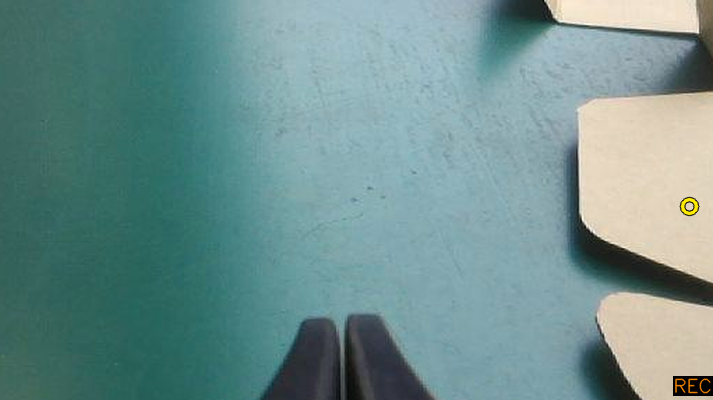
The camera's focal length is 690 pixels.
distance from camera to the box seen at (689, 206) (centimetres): 39
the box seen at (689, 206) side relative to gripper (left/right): right
